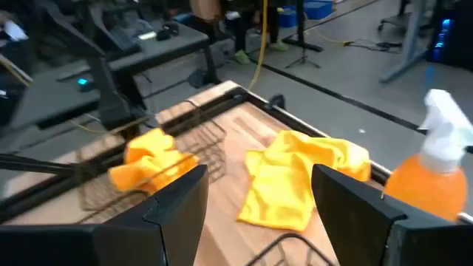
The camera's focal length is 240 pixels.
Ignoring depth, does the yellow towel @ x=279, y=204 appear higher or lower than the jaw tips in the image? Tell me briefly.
The yellow towel @ x=279, y=204 is lower in the image.

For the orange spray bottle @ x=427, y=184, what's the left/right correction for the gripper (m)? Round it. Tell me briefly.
Roughly 0.20 m right.

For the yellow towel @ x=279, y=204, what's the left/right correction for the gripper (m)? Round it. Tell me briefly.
Roughly 0.06 m right.

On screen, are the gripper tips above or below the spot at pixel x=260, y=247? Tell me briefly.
The gripper tips appear above the spot at pixel x=260, y=247 in the photo.

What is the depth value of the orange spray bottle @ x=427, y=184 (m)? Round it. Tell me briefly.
Approximately 0.27 m.

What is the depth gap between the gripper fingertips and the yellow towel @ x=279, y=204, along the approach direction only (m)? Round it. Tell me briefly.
0.30 m or so.

